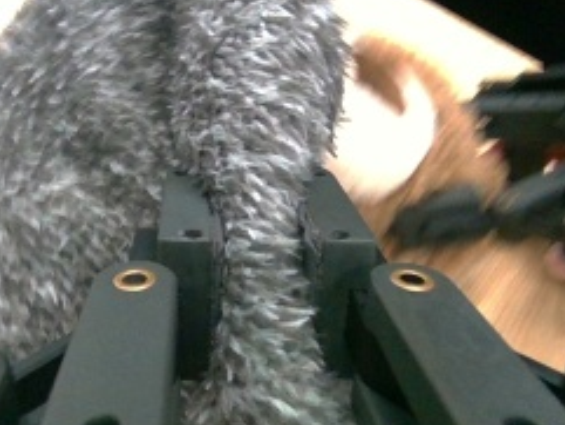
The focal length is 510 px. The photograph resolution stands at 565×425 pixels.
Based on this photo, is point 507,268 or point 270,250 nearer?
point 270,250

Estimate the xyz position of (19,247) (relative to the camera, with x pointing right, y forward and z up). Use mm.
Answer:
(-69, 127, -9)

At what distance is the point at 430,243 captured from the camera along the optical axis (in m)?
0.24

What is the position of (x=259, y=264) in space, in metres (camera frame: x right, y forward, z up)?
(-0.004, 0.089, -0.009)

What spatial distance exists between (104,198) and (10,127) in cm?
4.5

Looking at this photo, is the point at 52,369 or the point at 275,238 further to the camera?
the point at 275,238

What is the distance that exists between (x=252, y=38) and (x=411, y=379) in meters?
0.07

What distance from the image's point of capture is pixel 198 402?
83 millimetres

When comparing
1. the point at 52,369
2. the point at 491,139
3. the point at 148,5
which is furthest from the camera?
the point at 491,139

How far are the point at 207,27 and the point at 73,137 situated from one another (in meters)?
0.06

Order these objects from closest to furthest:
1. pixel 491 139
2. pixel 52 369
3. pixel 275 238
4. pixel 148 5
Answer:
1. pixel 52 369
2. pixel 275 238
3. pixel 148 5
4. pixel 491 139

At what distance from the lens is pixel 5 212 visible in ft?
0.43

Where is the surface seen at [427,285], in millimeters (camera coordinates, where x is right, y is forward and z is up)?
(21, 79, -11)

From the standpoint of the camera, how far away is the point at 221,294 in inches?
3.48

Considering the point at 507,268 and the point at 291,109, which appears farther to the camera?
the point at 507,268

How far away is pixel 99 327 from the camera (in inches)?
2.52

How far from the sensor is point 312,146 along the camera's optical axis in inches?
4.14

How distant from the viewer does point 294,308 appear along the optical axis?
3.44 inches

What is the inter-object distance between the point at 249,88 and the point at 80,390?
0.225 ft

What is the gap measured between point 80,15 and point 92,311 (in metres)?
0.12

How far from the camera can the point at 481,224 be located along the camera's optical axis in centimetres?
22.7

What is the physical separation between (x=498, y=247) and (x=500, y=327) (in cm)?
5.3

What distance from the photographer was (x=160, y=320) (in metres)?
0.07
